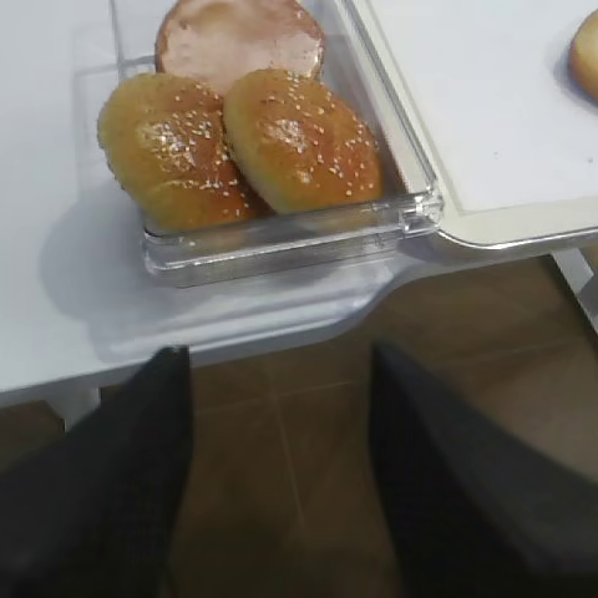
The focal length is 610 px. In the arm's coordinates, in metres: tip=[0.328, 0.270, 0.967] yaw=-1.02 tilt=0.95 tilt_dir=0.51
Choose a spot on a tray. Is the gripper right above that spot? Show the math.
Tray: at (251, 248)
Where the gripper would land: (257, 537)
Offset right in the picture ~ -0.005 m
Offset up in the picture ~ 0.106 m
Picture right, in the arm's axes = (cos(yaw), sin(yaw)) = (cos(-1.02), sin(-1.02)) = (0.523, -0.852)
Picture up, in the arm's axes = (-sin(yaw), cos(yaw)) = (0.852, 0.523)
Move = offset right * picture right + offset up * picture up = -0.005 * (0.523, -0.852) + 0.106 * (0.852, 0.523) = (0.088, 0.060) m
New position = tip + move = (0.328, 0.270) + (0.088, 0.060) = (0.416, 0.330) m
Length of the move = sqrt(0.088**2 + 0.060**2) = 0.107 m
Lined up (within 0.02 m)? 0.107 >= 0.02, so no
